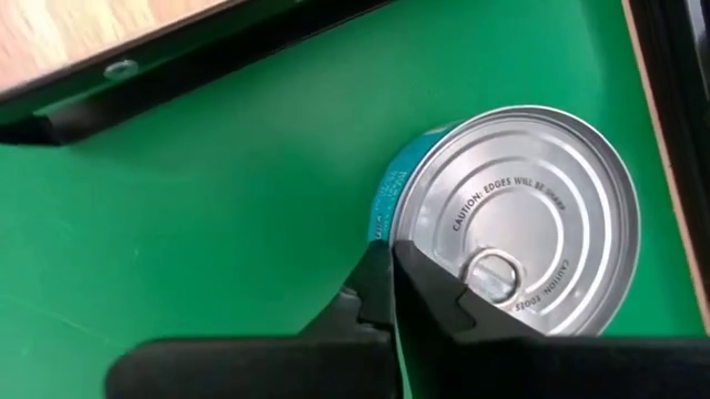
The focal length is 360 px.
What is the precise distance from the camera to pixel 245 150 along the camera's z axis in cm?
11.4

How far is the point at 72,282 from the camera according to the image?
108mm

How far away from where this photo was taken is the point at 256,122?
0.113 meters

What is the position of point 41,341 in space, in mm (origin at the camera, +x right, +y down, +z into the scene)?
(-94, 43, 108)

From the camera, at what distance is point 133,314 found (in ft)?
0.369

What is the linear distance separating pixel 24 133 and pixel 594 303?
0.599ft

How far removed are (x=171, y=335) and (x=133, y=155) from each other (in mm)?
58

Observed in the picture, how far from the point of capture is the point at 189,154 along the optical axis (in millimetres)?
111

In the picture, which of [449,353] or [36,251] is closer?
[449,353]

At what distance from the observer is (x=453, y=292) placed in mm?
73

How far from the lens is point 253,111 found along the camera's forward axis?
11.3 cm

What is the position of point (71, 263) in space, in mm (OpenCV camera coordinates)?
(-84, 19, 107)

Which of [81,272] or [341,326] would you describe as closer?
[341,326]

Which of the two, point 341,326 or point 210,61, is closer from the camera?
point 341,326

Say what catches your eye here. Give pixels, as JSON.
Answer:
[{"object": "silver lid", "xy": [521, 211]}]

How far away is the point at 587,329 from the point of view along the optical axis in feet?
0.393

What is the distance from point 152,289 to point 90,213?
29 millimetres

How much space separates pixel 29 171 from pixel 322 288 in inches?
3.65
